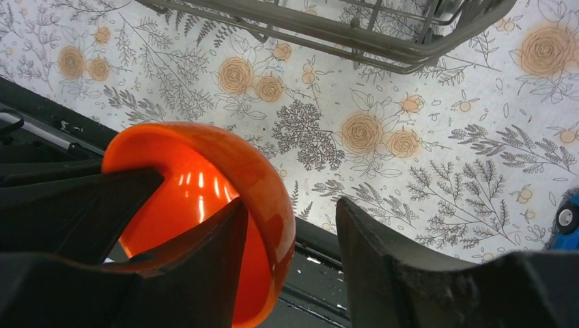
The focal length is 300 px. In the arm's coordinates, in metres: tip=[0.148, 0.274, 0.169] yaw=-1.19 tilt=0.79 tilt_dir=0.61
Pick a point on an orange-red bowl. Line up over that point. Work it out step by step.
Orange-red bowl: at (199, 174)
Going straight down, the gripper lands at: (290, 203)
Gap right in the image ≈ -0.061 m
Gap up in the image ≈ 0.011 m
Image right, in the arm's axes = (cos(yaw), sin(yaw)) = (cos(-1.19), sin(-1.19)) = (0.372, -0.928)
Image up, in the arm's axes = (-sin(yaw), cos(yaw)) = (0.928, 0.372)
Move = gap right × image right + gap up × image up = -0.061 × (0.372, -0.928) + 0.011 × (0.928, 0.372) = (-0.012, 0.061) m
Target = tip + move = (0.148, 0.274) + (-0.012, 0.061) = (0.136, 0.335) m
Distance to move = √((-0.012)² + 0.061²) = 0.062 m
Lined up before the move (within 0.02 m)? 0.062 ≥ 0.02, so no
